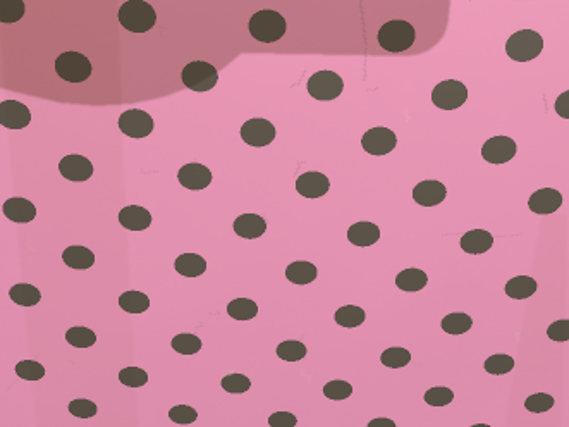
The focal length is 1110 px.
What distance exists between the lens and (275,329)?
269 millimetres

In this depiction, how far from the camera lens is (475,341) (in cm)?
27.2

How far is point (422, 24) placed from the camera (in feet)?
0.710

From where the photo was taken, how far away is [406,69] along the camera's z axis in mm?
223
